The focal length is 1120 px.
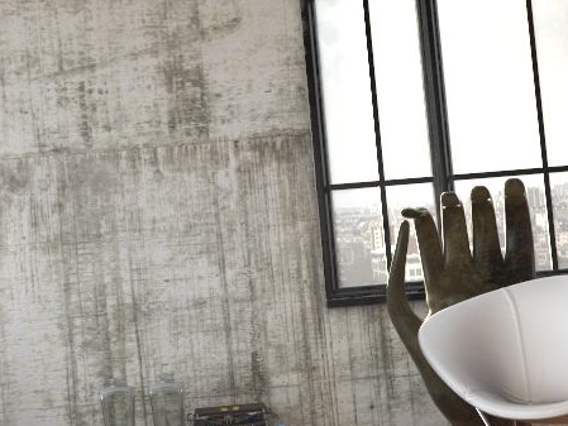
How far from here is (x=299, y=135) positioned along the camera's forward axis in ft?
19.3

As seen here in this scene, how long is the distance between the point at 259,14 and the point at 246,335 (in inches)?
66.4

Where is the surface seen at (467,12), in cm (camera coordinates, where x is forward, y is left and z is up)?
(609, -99, 109)

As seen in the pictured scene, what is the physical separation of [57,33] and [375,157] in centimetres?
180

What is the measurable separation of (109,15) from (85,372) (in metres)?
1.86

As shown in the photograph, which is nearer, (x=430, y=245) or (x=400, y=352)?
(x=430, y=245)

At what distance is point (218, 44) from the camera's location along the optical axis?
5.88 metres

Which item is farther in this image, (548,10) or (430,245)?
(548,10)

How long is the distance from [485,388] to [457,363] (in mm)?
153

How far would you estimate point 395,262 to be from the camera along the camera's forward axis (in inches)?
207

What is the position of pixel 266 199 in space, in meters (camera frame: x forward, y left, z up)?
(5.85, 0.09, 0.07)

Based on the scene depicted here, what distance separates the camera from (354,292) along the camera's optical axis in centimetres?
594

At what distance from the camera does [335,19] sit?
6037mm

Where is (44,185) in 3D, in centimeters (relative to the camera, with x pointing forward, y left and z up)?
(578, 124, 14)

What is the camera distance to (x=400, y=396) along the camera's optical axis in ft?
19.2

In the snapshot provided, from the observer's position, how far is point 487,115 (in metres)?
6.07

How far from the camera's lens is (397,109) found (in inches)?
238

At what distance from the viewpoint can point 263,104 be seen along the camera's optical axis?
19.3 feet

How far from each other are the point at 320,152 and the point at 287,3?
0.81 meters

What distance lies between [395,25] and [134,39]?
4.60 ft
